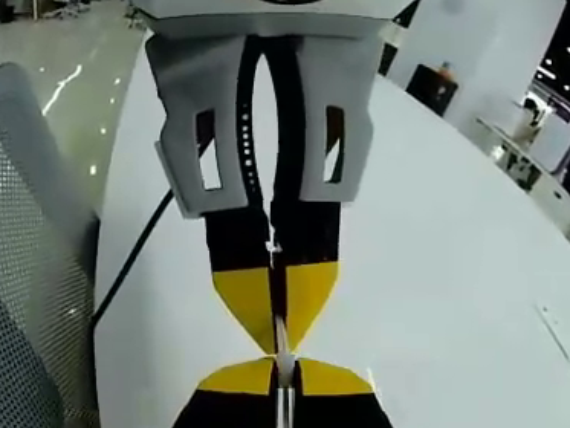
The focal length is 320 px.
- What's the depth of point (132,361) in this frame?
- 0.186 meters
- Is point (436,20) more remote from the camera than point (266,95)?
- Yes
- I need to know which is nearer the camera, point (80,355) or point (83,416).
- Point (83,416)
